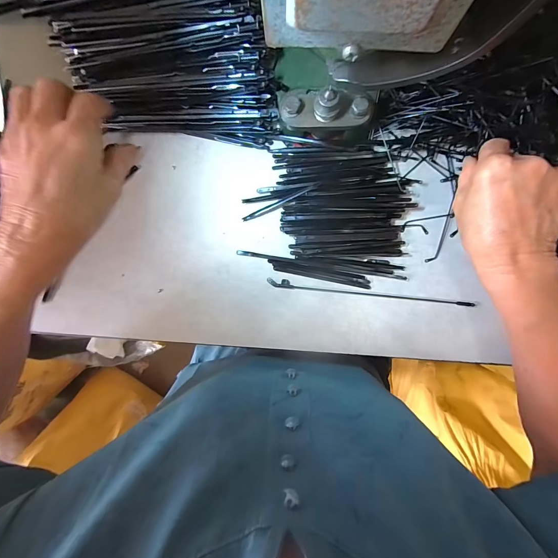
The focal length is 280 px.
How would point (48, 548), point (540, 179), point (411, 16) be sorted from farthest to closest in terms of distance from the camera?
point (540, 179), point (48, 548), point (411, 16)

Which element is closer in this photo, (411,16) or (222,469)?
(411,16)

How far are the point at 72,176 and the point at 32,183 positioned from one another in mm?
26

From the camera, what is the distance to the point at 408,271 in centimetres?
28.8

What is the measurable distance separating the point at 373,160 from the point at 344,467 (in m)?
0.266

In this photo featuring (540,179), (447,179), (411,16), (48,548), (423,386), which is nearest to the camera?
(411,16)

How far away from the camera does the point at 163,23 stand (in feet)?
0.857

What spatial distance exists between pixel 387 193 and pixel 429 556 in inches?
10.50

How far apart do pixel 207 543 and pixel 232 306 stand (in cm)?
18.3

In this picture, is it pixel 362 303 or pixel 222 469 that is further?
pixel 362 303

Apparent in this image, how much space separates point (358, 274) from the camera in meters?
0.289

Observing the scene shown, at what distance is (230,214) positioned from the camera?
29.7 centimetres

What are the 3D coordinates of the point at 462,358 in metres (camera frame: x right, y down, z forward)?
(0.187, 0.081, 0.290)

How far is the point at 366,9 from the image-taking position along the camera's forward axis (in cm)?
11.8

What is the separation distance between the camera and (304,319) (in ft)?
0.956

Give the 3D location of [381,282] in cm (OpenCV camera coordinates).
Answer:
(10.5, 0.3, 29.0)

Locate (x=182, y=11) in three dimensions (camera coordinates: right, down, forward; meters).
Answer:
(-0.089, -0.248, 0.259)

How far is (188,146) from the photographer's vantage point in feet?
0.966

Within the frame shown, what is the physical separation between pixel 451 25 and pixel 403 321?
9.03 inches

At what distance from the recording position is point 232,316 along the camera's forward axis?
0.966 feet

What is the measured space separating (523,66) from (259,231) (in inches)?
9.96

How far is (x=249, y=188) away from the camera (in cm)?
29.4

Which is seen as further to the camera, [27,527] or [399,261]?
[399,261]
